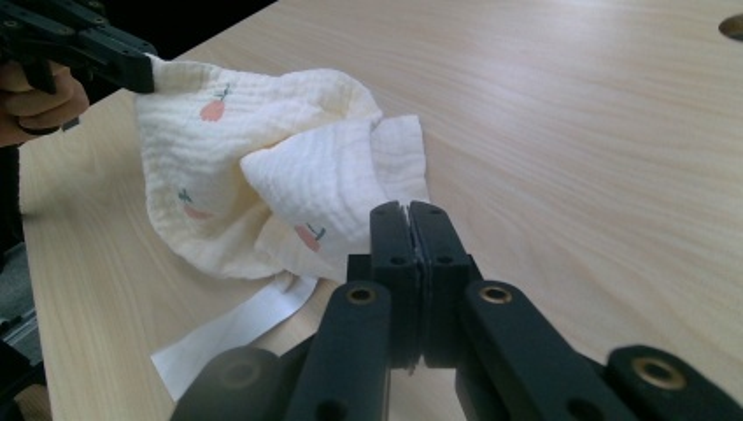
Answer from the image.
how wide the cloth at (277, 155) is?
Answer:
About 11.6 cm across.
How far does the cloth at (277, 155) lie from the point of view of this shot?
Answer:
Maybe 18.1 cm.
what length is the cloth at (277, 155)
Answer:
Looks like 17.2 cm.
